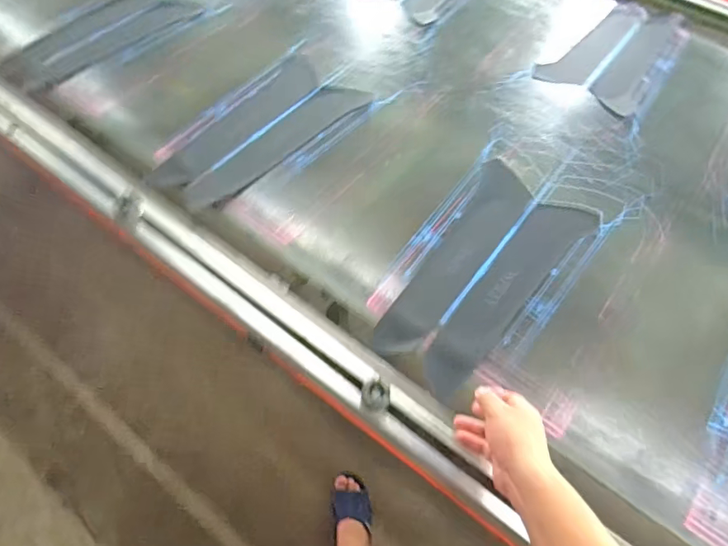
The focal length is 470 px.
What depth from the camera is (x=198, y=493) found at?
4.219 ft

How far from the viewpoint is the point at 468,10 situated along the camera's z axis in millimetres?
1197

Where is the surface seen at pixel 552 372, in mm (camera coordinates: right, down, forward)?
(271, 143, 682)

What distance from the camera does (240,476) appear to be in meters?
1.296

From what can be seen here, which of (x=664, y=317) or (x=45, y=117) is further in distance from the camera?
(x=45, y=117)

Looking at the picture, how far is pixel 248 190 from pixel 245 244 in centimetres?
10.5

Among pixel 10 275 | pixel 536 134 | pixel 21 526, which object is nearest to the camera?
pixel 536 134

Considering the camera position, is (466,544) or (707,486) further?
(466,544)

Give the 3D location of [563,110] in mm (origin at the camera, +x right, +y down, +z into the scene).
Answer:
(413, -338, 984)

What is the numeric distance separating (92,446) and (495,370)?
47.52 inches

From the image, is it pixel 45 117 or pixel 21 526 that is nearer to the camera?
pixel 45 117

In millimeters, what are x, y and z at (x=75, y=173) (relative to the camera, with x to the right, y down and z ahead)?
(-511, -176, 841)

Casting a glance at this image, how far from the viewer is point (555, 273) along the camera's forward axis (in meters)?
0.759

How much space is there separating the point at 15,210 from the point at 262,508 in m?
1.399

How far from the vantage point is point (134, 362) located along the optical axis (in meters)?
1.429

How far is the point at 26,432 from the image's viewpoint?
4.368ft

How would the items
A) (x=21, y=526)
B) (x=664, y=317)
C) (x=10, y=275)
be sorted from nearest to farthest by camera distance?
(x=664, y=317)
(x=21, y=526)
(x=10, y=275)

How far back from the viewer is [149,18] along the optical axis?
3.675 ft

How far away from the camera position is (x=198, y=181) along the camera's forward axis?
2.769 ft

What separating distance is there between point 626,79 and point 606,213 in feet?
1.283

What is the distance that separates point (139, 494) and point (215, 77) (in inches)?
43.26

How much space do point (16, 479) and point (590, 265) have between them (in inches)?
58.94

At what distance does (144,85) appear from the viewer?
1.067m
